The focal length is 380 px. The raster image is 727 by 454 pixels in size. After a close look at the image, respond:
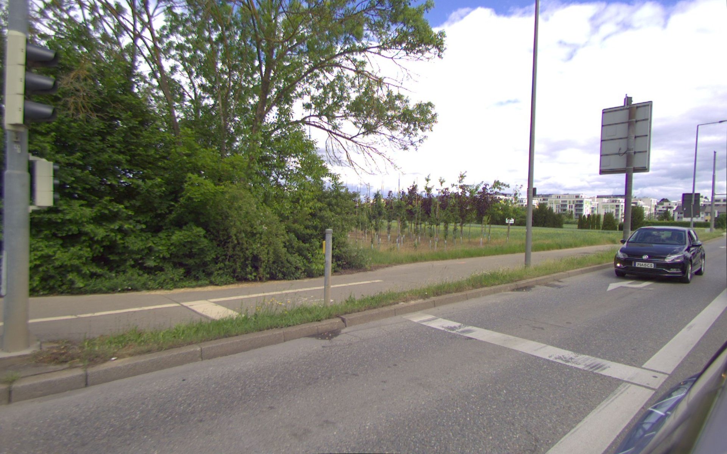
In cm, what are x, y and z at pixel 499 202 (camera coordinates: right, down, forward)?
(1169, -163, 3122)

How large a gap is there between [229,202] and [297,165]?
4734 mm

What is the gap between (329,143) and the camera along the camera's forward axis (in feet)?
53.3

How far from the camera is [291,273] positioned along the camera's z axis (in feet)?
36.3

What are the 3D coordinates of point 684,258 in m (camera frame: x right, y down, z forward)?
(8.40, 0.89, 9.68)

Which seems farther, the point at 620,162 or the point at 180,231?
the point at 620,162

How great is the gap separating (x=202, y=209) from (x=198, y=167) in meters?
1.14

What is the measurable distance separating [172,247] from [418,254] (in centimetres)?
1131

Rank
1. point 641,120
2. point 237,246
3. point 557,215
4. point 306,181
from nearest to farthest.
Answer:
point 237,246, point 306,181, point 641,120, point 557,215

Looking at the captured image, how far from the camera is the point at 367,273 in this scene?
40.3ft

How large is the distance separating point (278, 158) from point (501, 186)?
2493 centimetres

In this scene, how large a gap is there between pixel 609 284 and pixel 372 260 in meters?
8.29

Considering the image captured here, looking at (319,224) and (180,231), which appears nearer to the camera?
(180,231)

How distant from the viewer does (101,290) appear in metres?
8.00

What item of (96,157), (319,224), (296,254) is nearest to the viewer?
(96,157)

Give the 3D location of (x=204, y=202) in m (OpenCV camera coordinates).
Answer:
(-3.85, -0.48, 9.41)

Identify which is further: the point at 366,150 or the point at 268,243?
the point at 366,150

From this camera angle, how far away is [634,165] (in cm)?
1929

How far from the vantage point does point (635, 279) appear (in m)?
9.95

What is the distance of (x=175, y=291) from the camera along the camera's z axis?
8264 millimetres

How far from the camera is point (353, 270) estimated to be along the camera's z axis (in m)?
13.0

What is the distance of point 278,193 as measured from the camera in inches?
502

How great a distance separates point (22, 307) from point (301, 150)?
799cm
